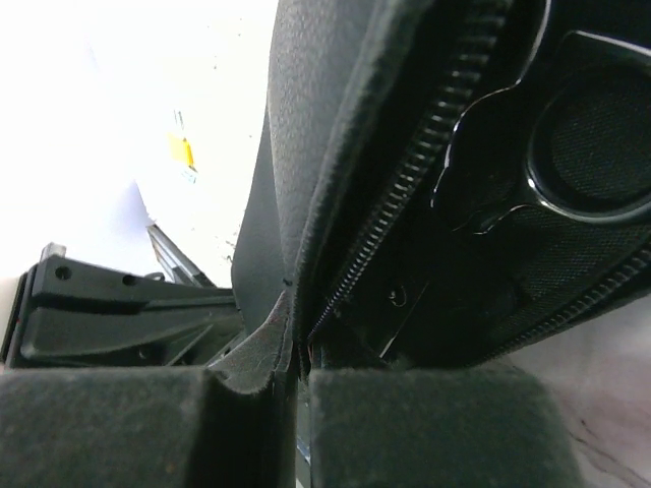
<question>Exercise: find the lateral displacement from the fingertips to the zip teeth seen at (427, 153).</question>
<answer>2.4 cm right</answer>
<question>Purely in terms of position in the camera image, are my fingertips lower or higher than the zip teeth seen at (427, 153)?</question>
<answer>lower</answer>
